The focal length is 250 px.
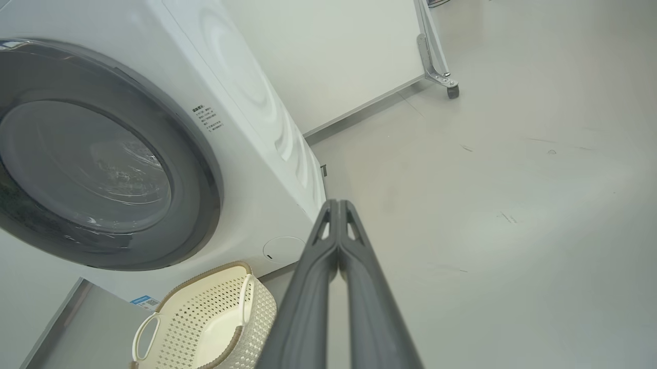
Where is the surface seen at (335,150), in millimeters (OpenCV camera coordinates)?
(39, -131, 1031)

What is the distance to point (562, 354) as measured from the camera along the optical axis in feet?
1.094

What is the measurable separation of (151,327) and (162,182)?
0.353m

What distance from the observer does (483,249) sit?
0.494m

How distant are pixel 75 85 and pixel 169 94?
0.122m

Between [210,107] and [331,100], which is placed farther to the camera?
[331,100]

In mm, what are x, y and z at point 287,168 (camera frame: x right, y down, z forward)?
(-87, -32, 564)

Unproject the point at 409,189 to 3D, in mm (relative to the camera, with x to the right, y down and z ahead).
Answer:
(230, 19, 697)

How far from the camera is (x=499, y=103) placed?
2.600ft

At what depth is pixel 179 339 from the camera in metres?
0.584

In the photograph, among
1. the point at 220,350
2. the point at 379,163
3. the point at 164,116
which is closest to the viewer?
the point at 164,116

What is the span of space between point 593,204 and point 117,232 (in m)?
0.942

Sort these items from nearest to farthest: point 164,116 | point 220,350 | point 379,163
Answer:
point 164,116 → point 220,350 → point 379,163

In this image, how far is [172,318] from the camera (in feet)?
1.939

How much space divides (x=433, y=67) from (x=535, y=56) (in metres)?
0.353

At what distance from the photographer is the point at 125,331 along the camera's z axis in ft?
2.526

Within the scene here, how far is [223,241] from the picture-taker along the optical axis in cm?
56.8

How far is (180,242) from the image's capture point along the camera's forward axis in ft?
1.660

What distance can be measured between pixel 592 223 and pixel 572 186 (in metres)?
0.097

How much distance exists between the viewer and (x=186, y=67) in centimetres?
36.3

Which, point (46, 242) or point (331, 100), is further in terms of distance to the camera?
point (331, 100)

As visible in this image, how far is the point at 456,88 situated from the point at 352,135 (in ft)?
1.372

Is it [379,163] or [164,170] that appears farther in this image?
[379,163]
